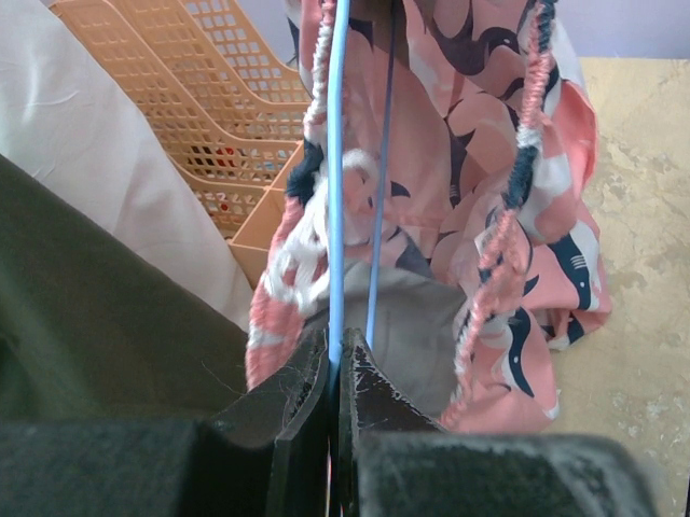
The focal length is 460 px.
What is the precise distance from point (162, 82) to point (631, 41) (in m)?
0.65

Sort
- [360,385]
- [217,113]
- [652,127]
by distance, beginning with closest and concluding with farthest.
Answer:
[360,385] < [652,127] < [217,113]

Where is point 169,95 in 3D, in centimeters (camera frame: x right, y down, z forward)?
(-21.8, -20.3, 58.6)

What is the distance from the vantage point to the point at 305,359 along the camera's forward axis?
113mm

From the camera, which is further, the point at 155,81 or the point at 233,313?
the point at 155,81

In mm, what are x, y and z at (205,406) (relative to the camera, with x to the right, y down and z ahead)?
(-98, 104, 328)

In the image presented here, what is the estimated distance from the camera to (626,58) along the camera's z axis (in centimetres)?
64.0

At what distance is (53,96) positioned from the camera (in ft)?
0.98

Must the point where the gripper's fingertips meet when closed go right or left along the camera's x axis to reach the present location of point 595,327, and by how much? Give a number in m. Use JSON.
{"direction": "right", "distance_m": 0.223}

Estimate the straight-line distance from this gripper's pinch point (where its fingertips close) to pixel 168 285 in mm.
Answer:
176

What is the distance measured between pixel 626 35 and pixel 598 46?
37 millimetres

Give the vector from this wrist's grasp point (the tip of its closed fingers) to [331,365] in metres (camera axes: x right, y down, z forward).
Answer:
(-0.001, -0.001, -0.037)

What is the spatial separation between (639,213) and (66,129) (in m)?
0.51

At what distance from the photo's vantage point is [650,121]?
54.6 centimetres

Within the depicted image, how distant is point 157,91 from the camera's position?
58.8 cm

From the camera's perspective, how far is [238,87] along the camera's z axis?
25.23 inches

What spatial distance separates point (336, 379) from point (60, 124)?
11.60 inches

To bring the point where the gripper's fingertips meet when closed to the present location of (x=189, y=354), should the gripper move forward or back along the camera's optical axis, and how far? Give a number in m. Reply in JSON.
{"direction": "forward", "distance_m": 0.158}

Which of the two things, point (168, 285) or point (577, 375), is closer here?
point (168, 285)

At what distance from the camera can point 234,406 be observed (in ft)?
0.28

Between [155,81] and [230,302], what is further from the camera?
[155,81]

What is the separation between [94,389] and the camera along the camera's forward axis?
234 millimetres

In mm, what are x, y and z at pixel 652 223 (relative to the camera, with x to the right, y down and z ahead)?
(311, -35, 454)

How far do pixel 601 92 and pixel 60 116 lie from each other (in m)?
0.62

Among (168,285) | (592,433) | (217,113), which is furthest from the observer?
(217,113)

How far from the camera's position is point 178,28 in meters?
0.61

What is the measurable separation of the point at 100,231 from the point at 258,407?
0.20 meters
